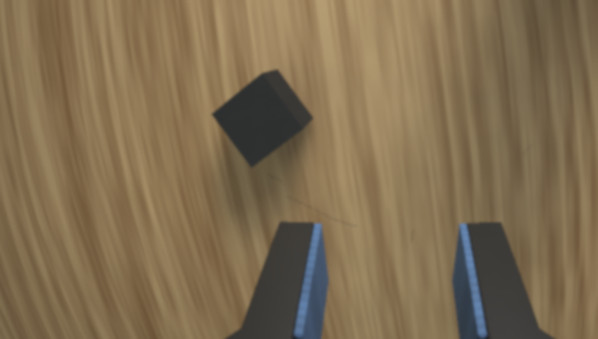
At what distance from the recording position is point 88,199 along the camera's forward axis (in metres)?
0.216

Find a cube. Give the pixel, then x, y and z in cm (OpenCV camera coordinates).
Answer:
[262,116], at (-1.3, -1.9, 16.3)

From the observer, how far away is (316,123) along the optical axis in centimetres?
18.5

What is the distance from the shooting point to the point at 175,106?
0.195 m

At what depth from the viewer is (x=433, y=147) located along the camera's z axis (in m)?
0.179
